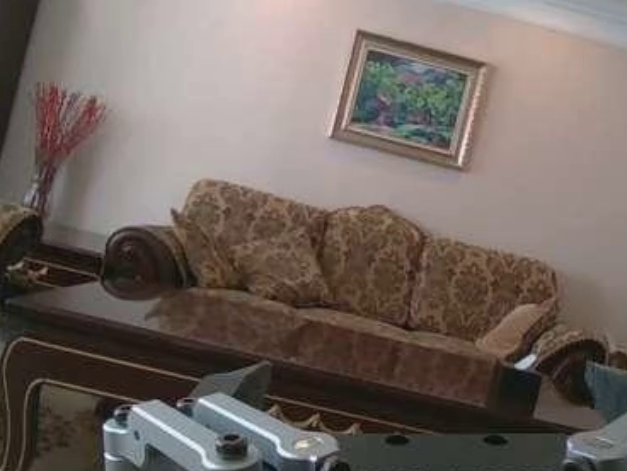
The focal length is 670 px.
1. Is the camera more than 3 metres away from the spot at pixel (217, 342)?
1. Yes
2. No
2
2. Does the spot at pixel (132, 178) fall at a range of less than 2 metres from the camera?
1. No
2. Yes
1
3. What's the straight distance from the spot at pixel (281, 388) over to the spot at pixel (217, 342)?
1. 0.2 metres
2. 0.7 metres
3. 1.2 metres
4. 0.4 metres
1
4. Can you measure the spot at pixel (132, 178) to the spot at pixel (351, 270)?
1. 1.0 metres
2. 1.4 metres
2
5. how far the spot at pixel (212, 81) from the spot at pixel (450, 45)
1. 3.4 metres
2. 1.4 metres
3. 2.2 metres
2
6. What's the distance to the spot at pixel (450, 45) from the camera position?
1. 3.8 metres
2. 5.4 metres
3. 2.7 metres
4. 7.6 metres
1
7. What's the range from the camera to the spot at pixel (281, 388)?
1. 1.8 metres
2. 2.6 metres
1
